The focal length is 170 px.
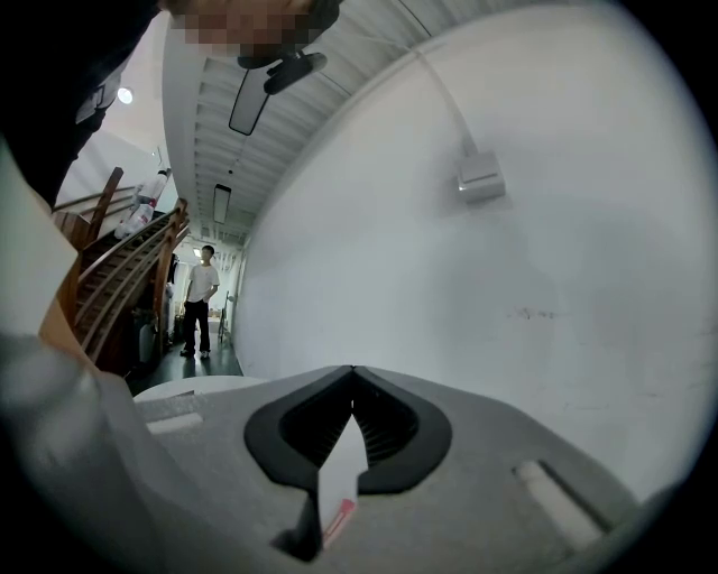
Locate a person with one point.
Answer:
(200, 297)

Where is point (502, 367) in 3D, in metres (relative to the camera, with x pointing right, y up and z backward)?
(0.241, -0.139, -0.203)

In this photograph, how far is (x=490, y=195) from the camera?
248 millimetres

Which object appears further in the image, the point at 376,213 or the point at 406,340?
the point at 376,213

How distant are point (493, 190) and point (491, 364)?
1.005 ft

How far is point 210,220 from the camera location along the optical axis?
2.825 metres

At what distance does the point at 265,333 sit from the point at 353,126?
1446mm

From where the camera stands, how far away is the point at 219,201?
6.017 ft

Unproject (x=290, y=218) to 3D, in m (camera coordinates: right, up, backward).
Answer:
(-0.455, 0.457, -1.149)

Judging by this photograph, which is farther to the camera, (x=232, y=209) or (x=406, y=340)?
(x=232, y=209)

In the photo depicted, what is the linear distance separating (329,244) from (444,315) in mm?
495

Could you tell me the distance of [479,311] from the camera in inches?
9.89

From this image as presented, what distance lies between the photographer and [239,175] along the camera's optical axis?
179.5cm

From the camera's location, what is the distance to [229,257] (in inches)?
149.32

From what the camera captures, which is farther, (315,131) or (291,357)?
(315,131)

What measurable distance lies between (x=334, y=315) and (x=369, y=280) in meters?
0.180

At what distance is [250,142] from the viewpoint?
4.313ft

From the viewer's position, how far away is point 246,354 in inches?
65.28
